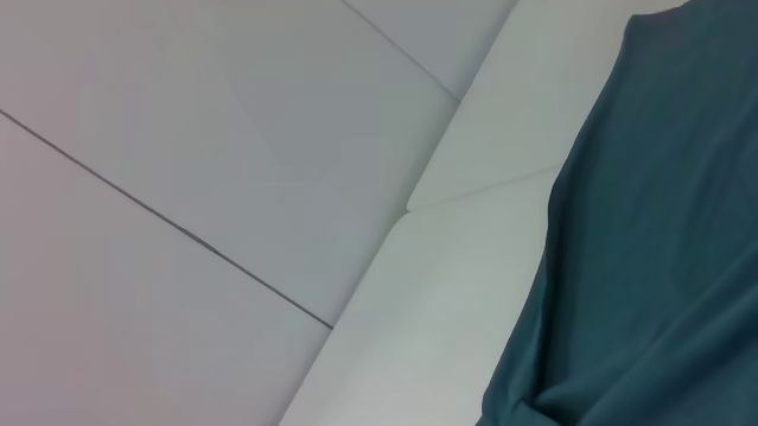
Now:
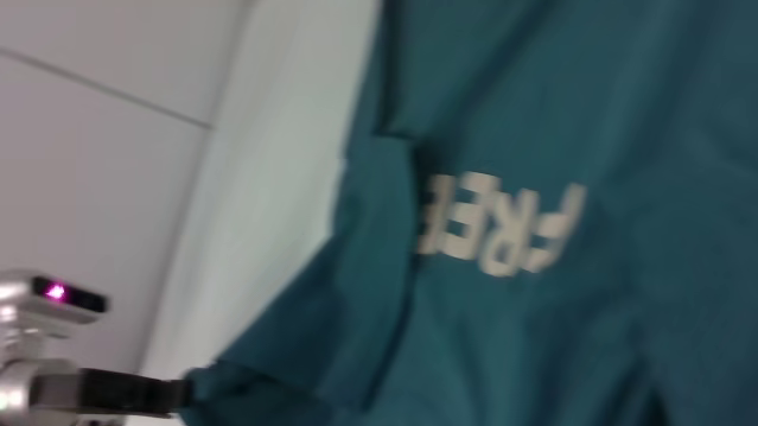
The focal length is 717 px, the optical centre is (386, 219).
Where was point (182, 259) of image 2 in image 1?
out of view
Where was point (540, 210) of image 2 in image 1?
out of view
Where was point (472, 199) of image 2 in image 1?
out of view
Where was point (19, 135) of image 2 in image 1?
[148, 295]
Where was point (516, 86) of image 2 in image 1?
[725, 407]
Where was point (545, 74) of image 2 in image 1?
out of view
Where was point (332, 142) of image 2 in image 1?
[466, 390]
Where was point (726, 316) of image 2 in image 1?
out of view
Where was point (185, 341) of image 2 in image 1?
out of view
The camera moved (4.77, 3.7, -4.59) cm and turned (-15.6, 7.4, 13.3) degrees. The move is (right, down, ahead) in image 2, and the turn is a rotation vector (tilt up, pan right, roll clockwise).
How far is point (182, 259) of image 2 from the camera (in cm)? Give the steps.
In image 1: out of view, so can't triangulate
Depth by eye ≈ 91.1 cm
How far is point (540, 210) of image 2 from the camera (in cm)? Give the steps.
In image 1: out of view, so can't triangulate
Depth by eye ≈ 38.8 cm
